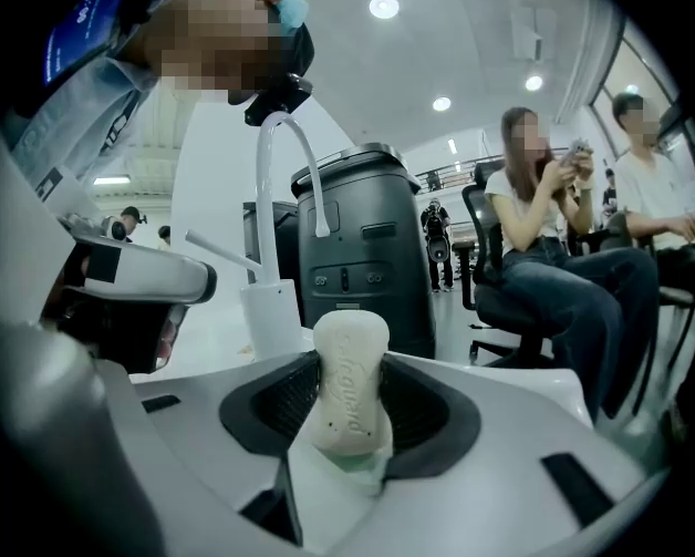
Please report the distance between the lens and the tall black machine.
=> 57.6 cm.
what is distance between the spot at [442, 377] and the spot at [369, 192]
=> 58.1 cm.
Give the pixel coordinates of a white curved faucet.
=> [266, 194]
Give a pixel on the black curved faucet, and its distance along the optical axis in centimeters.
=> Not in view.
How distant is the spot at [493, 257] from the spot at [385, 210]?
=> 56.9 cm.
